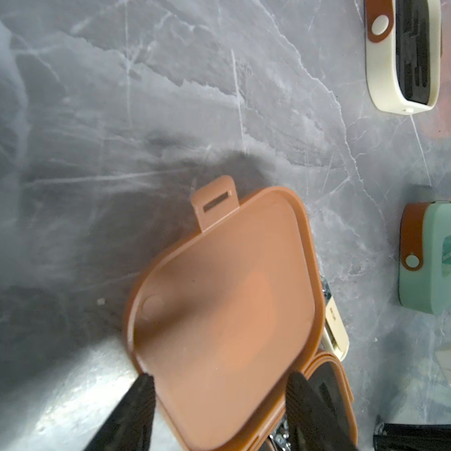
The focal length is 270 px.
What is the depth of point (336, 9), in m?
0.192
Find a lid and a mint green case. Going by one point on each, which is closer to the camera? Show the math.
Lid: pixel (223, 320), depth ~ 13.0 cm
Mint green case: pixel (430, 286), depth ~ 26.5 cm
Depths: 13.0 < 26.5
Answer: lid
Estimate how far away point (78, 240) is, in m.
0.102
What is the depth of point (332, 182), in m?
0.201
